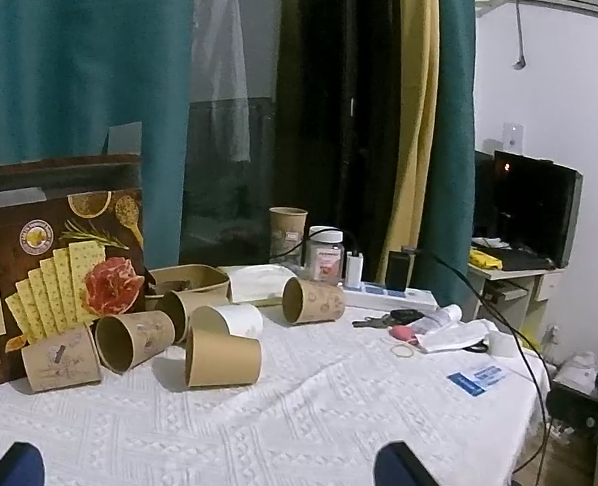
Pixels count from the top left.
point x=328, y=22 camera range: 1.277 m
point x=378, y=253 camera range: 1.243 m
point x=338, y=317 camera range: 0.674 m
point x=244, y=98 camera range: 1.507 m
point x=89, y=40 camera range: 0.498 m
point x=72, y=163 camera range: 0.428 m
